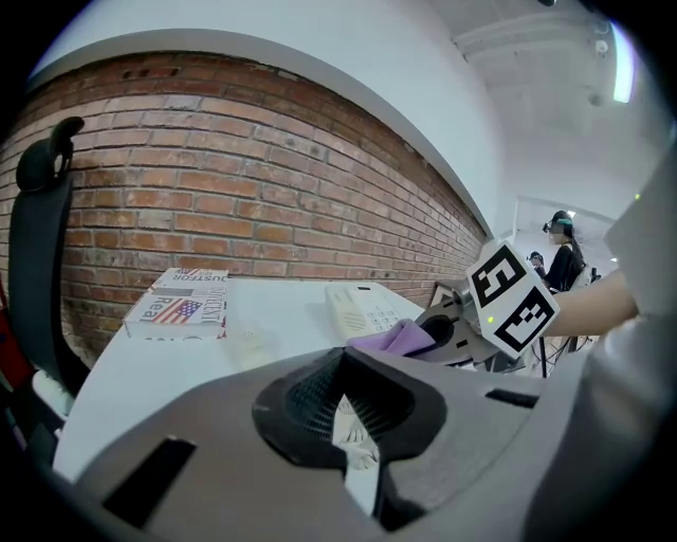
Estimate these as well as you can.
Operator: dist the spot at column 481, row 212 to the spot at column 409, row 323 in cm?
Robot: 160.8
Operator: Depth reading at the spot at column 250, row 248 in cm?
Robot: 45.4
Operator: Please compare the spot at column 345, row 359 and the spot at column 401, row 159 and say which is nearer to the camera.
Robot: spot at column 345, row 359
